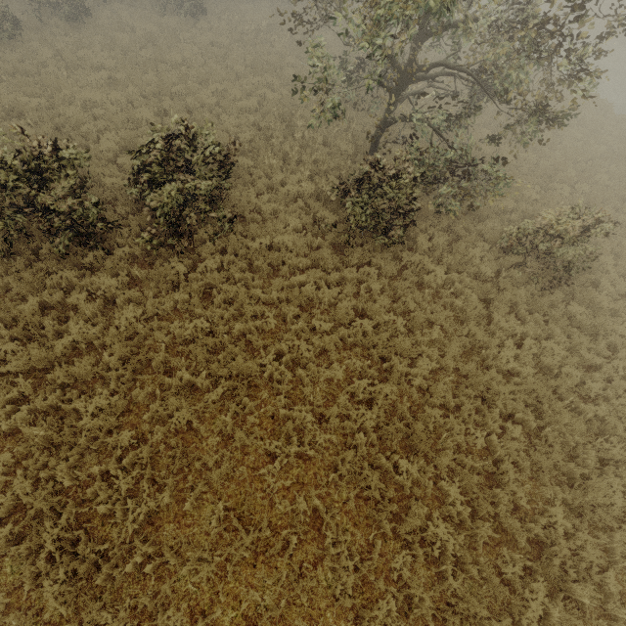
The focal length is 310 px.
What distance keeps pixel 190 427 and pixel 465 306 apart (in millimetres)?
7801

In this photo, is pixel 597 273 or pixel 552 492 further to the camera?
pixel 597 273

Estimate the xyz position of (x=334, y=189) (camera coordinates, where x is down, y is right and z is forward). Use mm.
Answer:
(-3715, 631, 9398)

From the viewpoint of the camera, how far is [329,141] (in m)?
13.4

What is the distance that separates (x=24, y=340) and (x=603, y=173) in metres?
23.6

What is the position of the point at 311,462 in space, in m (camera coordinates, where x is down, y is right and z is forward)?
(3.05, -0.03, 6.39)

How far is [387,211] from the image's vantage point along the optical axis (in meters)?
9.27

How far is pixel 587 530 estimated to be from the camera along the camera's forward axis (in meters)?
6.00

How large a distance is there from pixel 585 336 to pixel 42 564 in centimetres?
1360

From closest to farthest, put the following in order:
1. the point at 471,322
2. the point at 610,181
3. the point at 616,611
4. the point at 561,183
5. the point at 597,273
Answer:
the point at 616,611 < the point at 471,322 < the point at 597,273 < the point at 561,183 < the point at 610,181

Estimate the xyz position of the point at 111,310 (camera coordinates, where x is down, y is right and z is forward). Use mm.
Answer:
(-59, -4809, 7488)

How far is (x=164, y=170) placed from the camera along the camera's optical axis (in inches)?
295

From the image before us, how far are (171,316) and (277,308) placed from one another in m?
2.63

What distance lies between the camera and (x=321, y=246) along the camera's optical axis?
9.14 metres

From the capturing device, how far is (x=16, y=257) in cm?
745

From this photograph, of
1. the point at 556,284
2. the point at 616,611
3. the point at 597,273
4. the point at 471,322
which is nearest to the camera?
the point at 616,611

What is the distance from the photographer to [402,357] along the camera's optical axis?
766 cm

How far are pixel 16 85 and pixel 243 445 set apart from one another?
1553cm

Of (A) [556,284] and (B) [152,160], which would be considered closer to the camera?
(B) [152,160]

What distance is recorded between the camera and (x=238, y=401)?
259 inches

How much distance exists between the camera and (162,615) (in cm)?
479

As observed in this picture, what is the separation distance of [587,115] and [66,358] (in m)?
29.1

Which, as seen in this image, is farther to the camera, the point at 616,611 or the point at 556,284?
the point at 556,284
